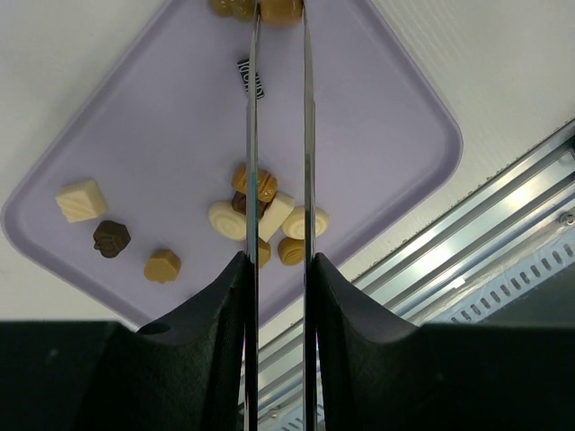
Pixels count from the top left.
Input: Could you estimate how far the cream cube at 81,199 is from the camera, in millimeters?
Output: Approximately 252mm.
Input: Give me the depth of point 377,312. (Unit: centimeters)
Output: Approximately 8.6cm.
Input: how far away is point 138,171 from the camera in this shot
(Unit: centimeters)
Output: Approximately 26.1cm.
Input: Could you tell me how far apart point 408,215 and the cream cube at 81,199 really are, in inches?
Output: Approximately 10.0in.
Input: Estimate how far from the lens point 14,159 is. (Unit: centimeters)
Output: Approximately 25.3cm.
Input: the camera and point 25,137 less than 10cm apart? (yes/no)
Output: No.
